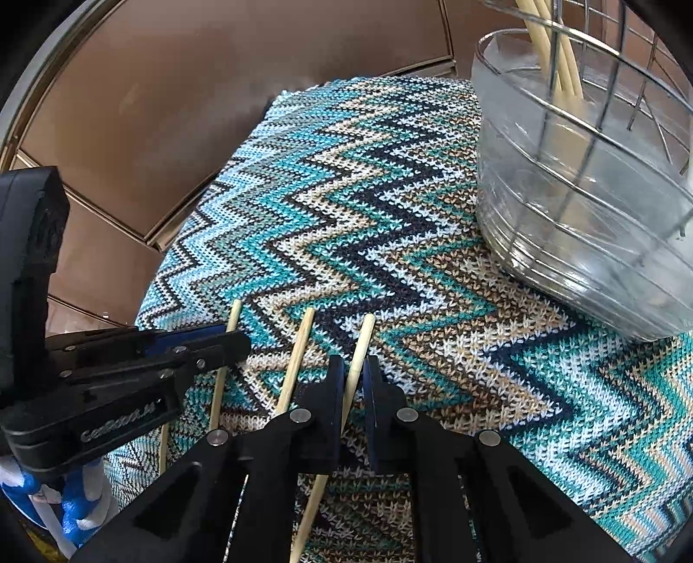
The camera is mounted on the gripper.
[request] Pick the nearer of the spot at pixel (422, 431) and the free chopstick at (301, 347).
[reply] The spot at pixel (422, 431) is nearer.
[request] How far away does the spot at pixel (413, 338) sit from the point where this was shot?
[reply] Approximately 12.1 centimetres.
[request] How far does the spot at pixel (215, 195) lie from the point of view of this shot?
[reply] Somewhere near 22.3 centimetres.
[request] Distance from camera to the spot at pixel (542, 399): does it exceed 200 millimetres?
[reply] no
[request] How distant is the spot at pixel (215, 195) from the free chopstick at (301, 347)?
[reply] The distance is about 18.5 centimetres.
